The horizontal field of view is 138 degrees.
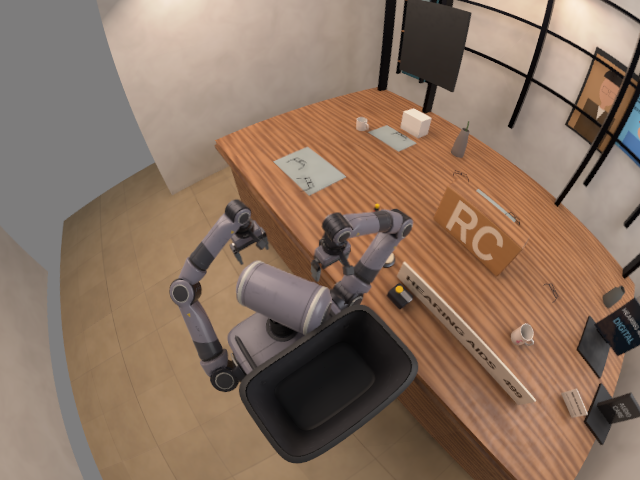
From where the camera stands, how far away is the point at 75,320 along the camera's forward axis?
1.873m

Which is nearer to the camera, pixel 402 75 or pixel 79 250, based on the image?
pixel 79 250

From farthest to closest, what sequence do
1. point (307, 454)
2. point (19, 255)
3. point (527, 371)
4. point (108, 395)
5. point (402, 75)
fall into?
point (402, 75), point (19, 255), point (108, 395), point (527, 371), point (307, 454)

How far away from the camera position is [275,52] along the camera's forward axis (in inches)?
96.10

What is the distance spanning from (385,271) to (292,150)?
1161 mm

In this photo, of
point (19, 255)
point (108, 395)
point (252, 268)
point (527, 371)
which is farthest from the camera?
point (19, 255)

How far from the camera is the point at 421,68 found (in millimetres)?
1652

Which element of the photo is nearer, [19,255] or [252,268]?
[252,268]

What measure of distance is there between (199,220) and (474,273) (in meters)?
2.560

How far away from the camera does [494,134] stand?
8.783 feet

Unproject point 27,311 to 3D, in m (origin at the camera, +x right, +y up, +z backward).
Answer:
(-3.147, -0.769, -1.514)

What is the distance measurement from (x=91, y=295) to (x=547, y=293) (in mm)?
3926

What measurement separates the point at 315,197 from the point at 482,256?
1039 millimetres

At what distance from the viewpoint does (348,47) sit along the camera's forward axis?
2897 mm

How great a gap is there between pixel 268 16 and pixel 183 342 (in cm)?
324.6

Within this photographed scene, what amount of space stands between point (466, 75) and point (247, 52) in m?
2.622

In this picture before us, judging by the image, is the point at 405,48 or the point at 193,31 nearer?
the point at 405,48

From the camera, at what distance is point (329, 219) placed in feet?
2.117

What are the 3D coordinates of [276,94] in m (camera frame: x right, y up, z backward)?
(-0.528, 1.765, -2.863)

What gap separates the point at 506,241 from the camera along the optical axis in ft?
3.576

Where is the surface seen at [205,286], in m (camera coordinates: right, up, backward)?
(-1.013, -0.411, -2.177)

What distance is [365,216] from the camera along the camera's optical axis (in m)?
0.701

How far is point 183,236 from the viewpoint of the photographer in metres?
2.512
